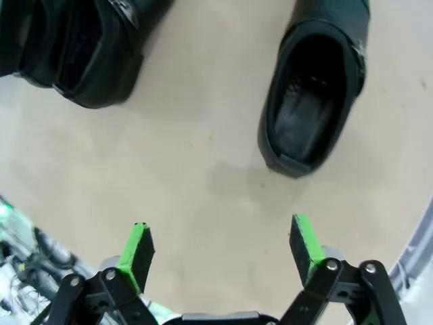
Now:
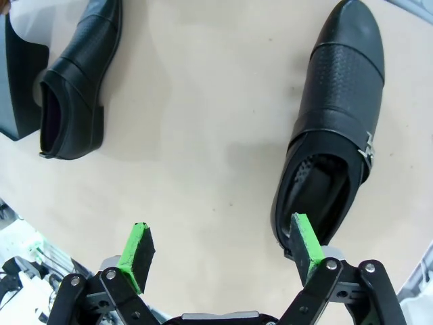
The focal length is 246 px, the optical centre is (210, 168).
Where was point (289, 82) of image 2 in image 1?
[279, 17]
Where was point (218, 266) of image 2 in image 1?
[191, 214]
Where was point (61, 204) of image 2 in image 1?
[30, 158]
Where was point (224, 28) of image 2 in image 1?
out of view
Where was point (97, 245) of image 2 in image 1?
[61, 201]
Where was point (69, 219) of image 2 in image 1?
[36, 174]
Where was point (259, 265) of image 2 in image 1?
[238, 211]
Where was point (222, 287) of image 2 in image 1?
[194, 242]
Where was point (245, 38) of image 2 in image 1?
out of view
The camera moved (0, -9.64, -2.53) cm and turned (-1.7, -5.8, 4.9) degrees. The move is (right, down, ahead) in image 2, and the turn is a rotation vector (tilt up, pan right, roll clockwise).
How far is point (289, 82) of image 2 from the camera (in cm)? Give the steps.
Match in image 1: (279, 17)
Lens distortion: too large to triangulate
Depth by eye: about 26.0 cm
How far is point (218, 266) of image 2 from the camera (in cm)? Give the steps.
Match in image 1: (191, 214)
Lens distortion: too large to triangulate
Depth by eye: about 35.8 cm
